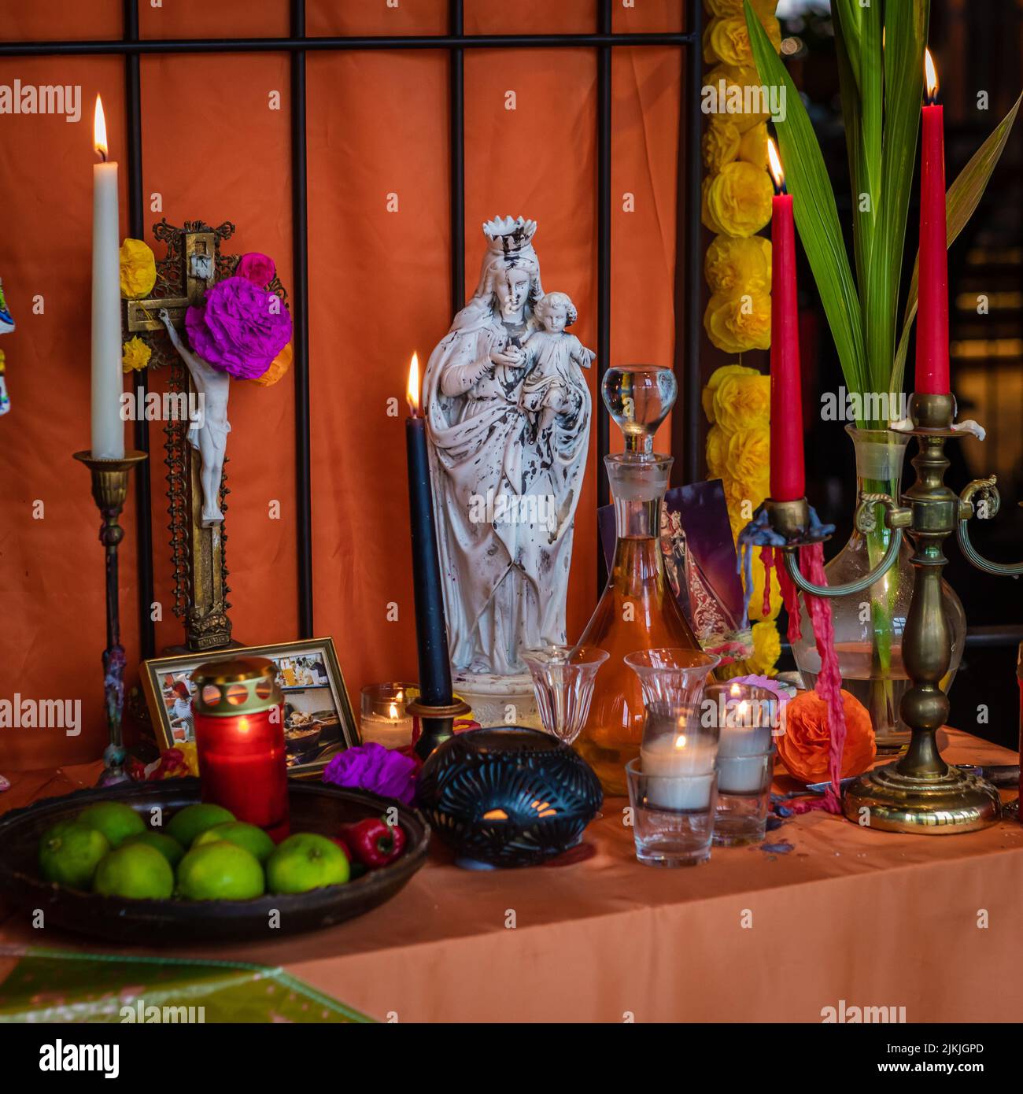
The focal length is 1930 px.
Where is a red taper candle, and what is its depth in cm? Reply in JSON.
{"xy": [784, 348], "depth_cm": 129.2}
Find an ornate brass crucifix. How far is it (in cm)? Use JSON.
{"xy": [182, 460], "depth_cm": 168.9}
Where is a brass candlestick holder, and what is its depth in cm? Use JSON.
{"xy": [114, 648], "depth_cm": 143.6}
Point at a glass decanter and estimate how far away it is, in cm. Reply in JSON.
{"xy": [631, 572], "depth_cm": 148.8}
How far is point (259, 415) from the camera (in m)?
1.817
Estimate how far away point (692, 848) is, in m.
1.347
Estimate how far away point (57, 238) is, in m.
1.733
